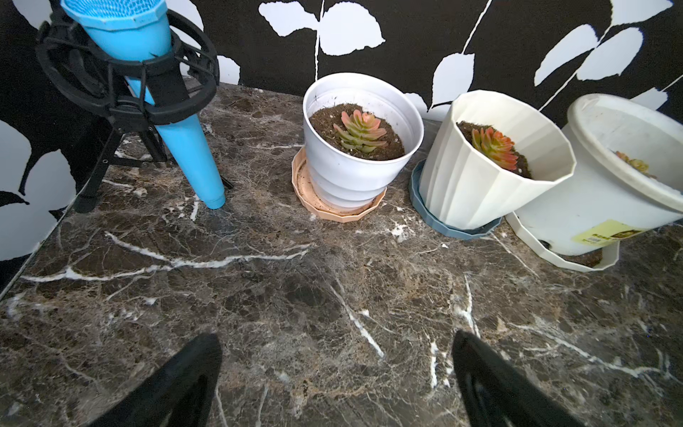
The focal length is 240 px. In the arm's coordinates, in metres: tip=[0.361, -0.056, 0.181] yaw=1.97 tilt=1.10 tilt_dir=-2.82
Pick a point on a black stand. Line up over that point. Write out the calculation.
Black stand: pixel (86, 74)
Where the gripper would land: (310, 370)
Error right in the picture ≈ -0.154 m
Error up in the picture ≈ 0.132 m
Picture right, in the arm's axes = (cos(yaw), sin(yaw)) = (cos(1.97), sin(1.97)) = (-0.389, 0.921)
Picture up, in the arm's axes = (-sin(yaw), cos(yaw)) = (-0.921, -0.389)
Move = error right × picture right + error up × picture up = -0.154 × (-0.389, 0.921) + 0.132 × (-0.921, -0.389) = (-0.062, -0.193) m
New position = tip + move = (0.361, -0.056) + (-0.062, -0.193) = (0.299, -0.249) m
Distance to move = √((-0.062)² + (-0.193)²) = 0.203 m
Lined up before the move (within 0.02 m)? 0.203 ≥ 0.02, so no
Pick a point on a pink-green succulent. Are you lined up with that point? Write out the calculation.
Pink-green succulent: pixel (361, 134)
Where the gripper would land: (310, 370)
Error right in the picture ≈ 0.038 m
Error up in the picture ≈ 0.200 m
Picture right, in the arm's axes = (cos(yaw), sin(yaw)) = (cos(1.97), sin(1.97)) = (-0.389, 0.921)
Picture up, in the arm's axes = (-sin(yaw), cos(yaw)) = (-0.921, -0.389)
Move = error right × picture right + error up × picture up = 0.038 × (-0.389, 0.921) + 0.200 × (-0.921, -0.389) = (-0.199, -0.043) m
New position = tip + move = (0.361, -0.056) + (-0.199, -0.043) = (0.162, -0.099) m
Distance to move = √((-0.199)² + (-0.043)²) = 0.204 m
Lined up (within 0.02 m)? 0.204 ≥ 0.02, so no
